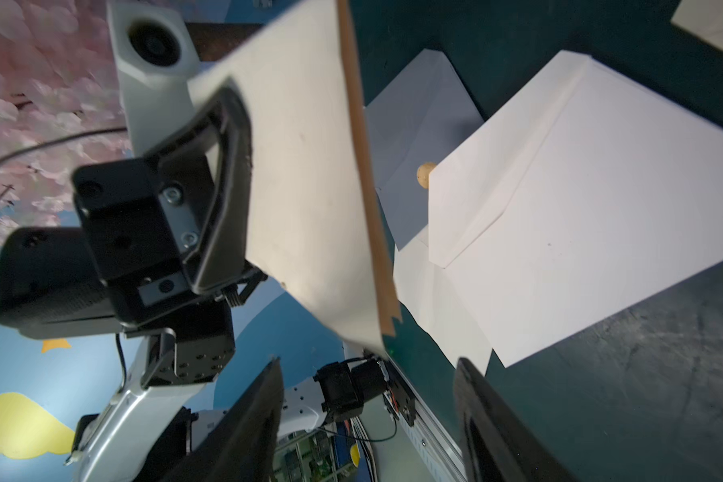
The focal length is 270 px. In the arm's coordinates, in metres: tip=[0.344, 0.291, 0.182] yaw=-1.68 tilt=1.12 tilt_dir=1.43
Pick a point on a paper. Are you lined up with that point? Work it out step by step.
Paper: pixel (422, 116)
Going straight down, the gripper lands at: (621, 261)
Gap right in the picture: about -0.198 m
Gap up in the picture: about 0.063 m
Picture right, in the arm's axes = (cos(yaw), sin(yaw)) = (cos(-1.68), sin(-1.68)) = (-0.109, -0.994)
Picture up, in the arm's axes = (-sin(yaw), cos(yaw)) = (0.994, -0.109)
Move = gap right * picture right + gap up * picture up = -0.198 * (-0.109, -0.994) + 0.063 * (0.994, -0.109) = (0.084, 0.190) m
Target = tip + move = (0.344, 0.291) + (0.084, 0.190) = (0.428, 0.481) m
Length of the move = sqrt(0.084^2 + 0.190^2) = 0.208 m
Lined up (within 0.02 m)? 0.208 >= 0.02, so no
